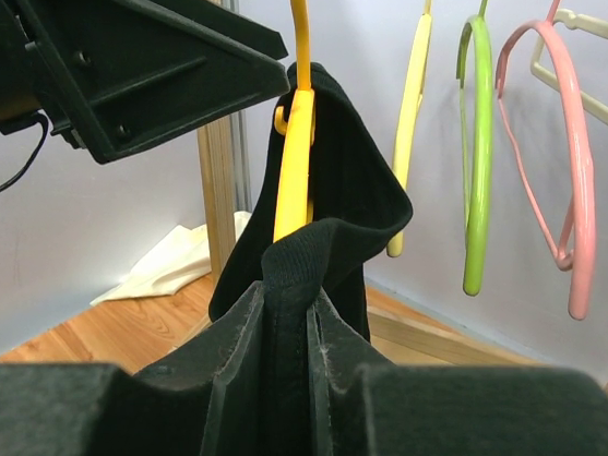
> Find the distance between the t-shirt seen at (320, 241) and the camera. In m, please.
0.130 m
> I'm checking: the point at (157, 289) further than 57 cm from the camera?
yes
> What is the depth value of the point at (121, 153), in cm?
17.6 cm
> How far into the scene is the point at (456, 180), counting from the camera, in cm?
65.6 cm
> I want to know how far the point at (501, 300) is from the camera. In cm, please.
68.2 cm
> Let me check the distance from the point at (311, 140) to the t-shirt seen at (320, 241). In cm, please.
6.8 cm
